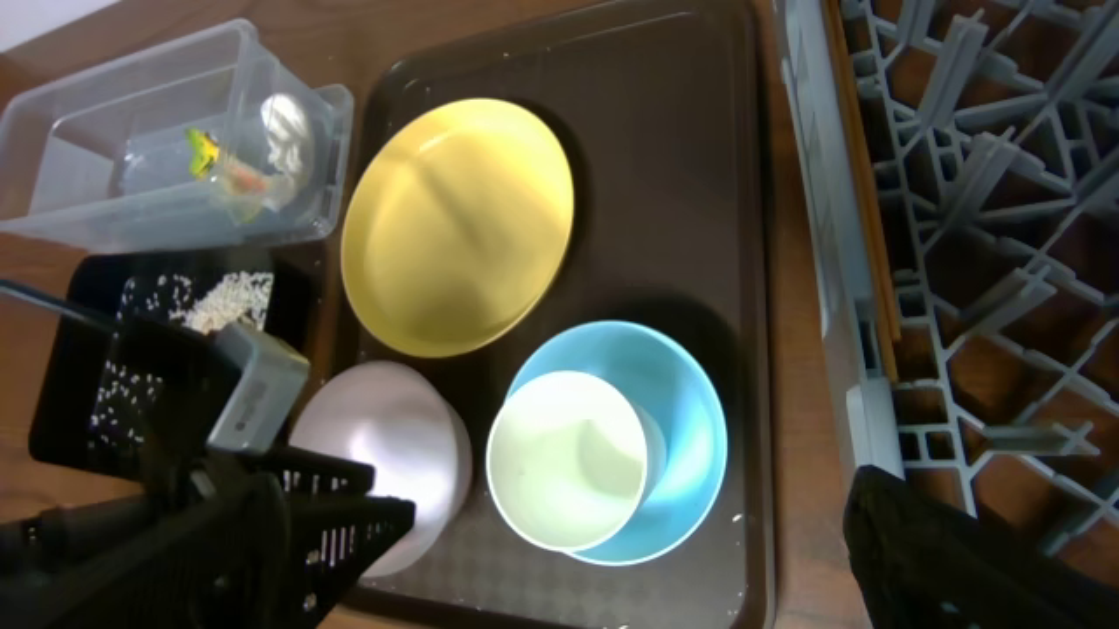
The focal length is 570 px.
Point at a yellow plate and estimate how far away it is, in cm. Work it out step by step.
Position in the image: (457, 233)
Opposite edges: (397, 349), (518, 107)
Size in the image = sqrt((518 - 397)**2 + (349 - 107)**2) = 271 px
True size ~ 18.4 cm
Distance from the camera = focal length * true size / size in the image = 570 * 18.4 / 271 = 38.7 cm
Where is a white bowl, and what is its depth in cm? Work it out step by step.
Position in the image: (378, 420)
Opposite edges: (343, 374), (435, 539)
Size in the image = sqrt((435 - 343)**2 + (539 - 374)**2) = 189 px
True size ~ 12.1 cm
Distance from the camera = focal length * true size / size in the image = 570 * 12.1 / 189 = 36.5 cm
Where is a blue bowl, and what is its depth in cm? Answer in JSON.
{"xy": [616, 350], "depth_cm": 31.4}
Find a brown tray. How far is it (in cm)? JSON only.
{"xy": [632, 70], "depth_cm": 37.6}
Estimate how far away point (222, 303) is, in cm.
48.7
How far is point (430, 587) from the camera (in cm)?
35.5
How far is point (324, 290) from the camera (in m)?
0.445
